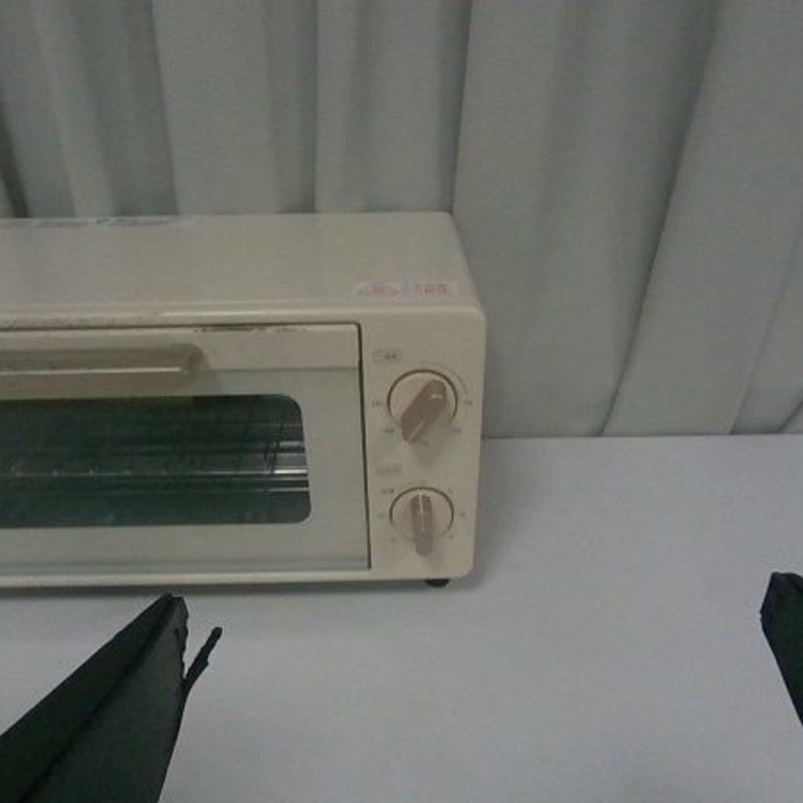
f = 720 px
end effector advance needed to reach the handle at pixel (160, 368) (m) ... 0.223
the handle offset from gripper (L/R) (m; count right as positive) ... -0.114
